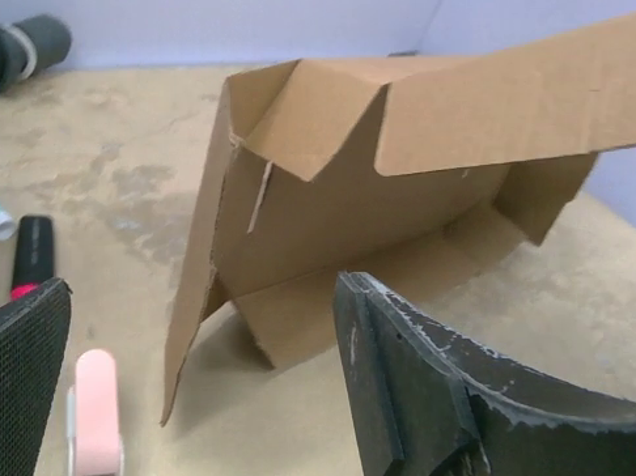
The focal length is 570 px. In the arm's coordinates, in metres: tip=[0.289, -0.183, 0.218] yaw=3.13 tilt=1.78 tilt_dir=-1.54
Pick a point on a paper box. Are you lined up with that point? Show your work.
Paper box: pixel (395, 165)
Going straight down, the gripper lands: below the picture
Error right in the picture ≈ 0.083 m
Error up in the picture ≈ 0.103 m
Picture right, in the arm's axes = (cos(yaw), sin(yaw)) = (cos(3.13), sin(3.13)) = (-1.000, 0.012)
Picture up, in the arm's axes = (-sin(yaw), cos(yaw)) = (-0.012, -1.000)
Move = error right × picture right + error up × picture up = 0.083 × (-1.000, 0.012) + 0.103 × (-0.012, -1.000) = (-0.084, -0.102) m
Goal = tip + move = (0.289, -0.183) + (-0.084, -0.102) = (0.205, -0.285) m
Length of the move = √((-0.084)² + (-0.102)²) = 0.132 m
Lined up (within 0.02 m)? 0.132 ≥ 0.02, so no
